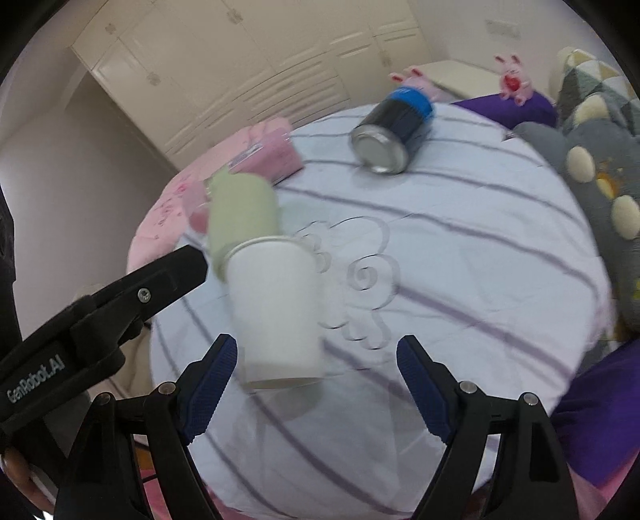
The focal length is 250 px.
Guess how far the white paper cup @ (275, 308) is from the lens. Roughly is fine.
5 inches

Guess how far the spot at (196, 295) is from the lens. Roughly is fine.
11 inches

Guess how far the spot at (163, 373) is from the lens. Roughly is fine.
9 inches

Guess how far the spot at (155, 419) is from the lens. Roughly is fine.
2 inches

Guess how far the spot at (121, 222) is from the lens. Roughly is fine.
79 inches

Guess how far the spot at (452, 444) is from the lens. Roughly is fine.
2 inches

